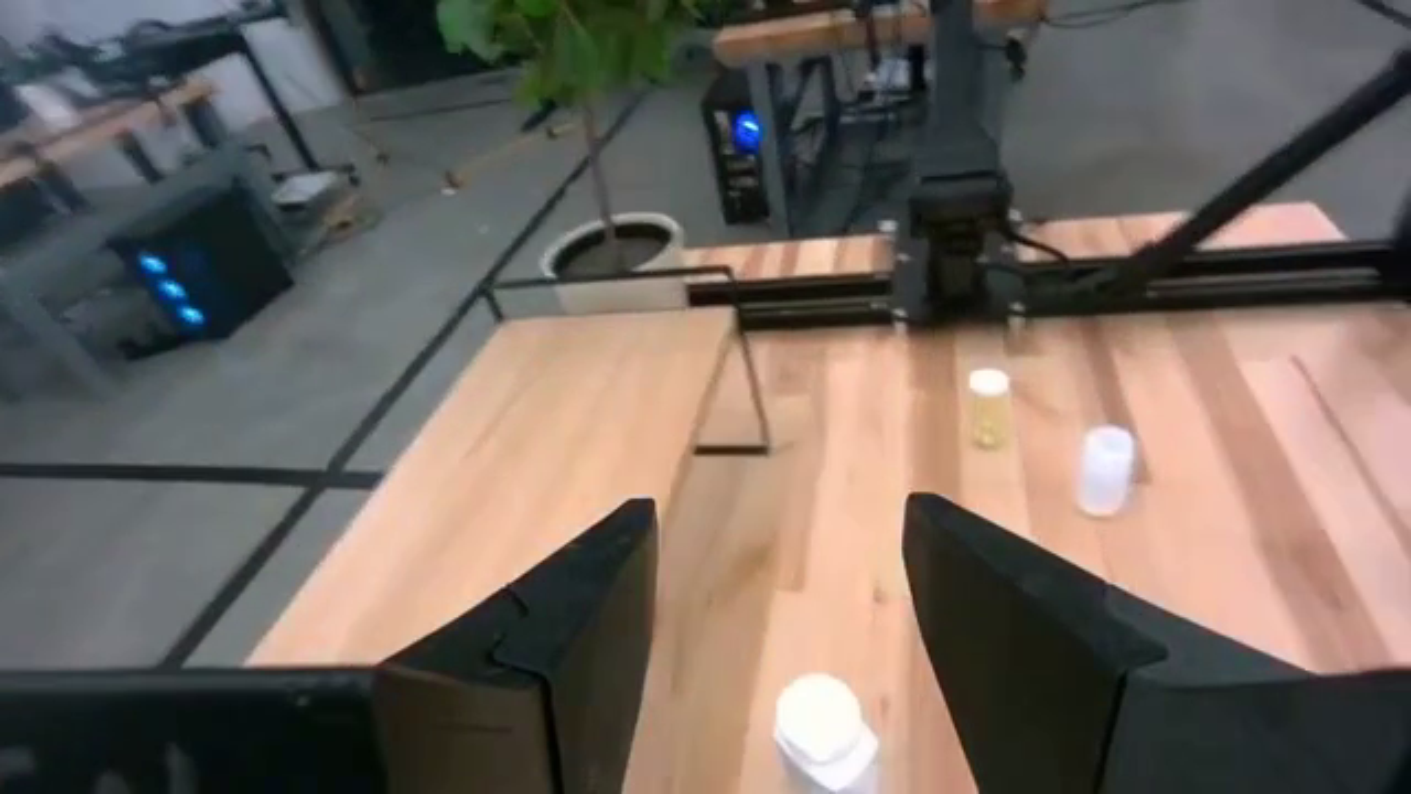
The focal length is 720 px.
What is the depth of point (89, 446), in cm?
251.3
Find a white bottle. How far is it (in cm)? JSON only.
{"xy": [825, 739], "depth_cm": 33.6}
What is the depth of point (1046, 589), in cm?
7.3
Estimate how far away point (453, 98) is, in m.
4.929
